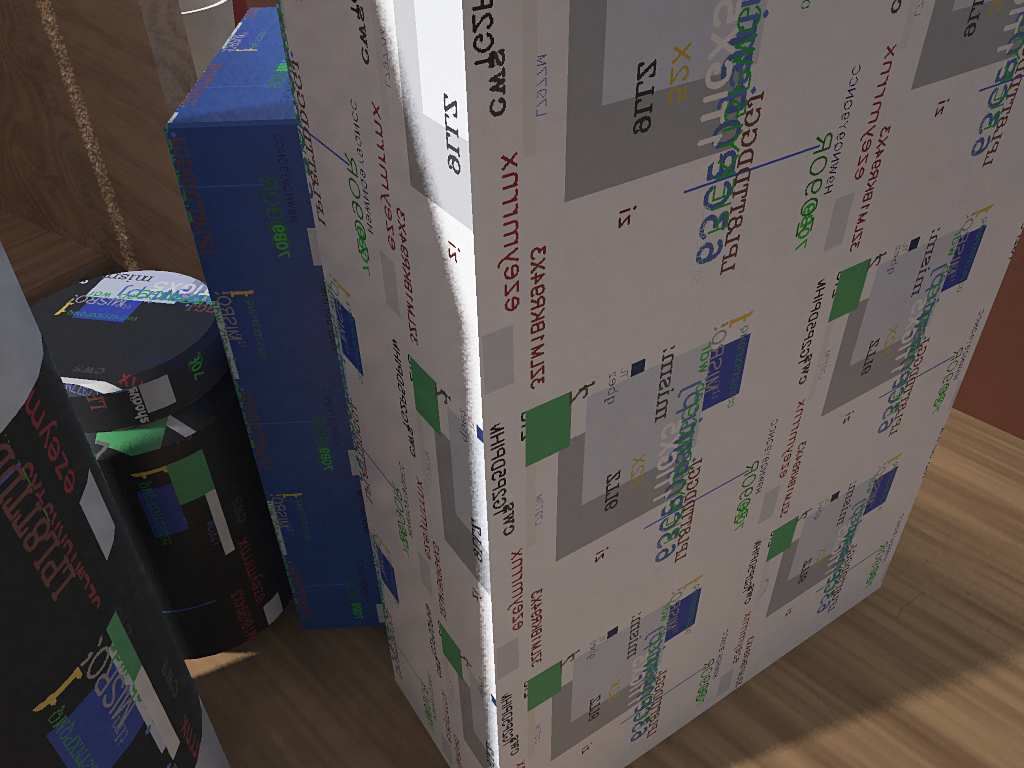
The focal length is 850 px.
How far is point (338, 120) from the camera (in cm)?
13.5
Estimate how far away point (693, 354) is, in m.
0.152
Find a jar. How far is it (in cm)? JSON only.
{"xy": [172, 449], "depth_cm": 21.2}
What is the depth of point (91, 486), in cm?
15.5
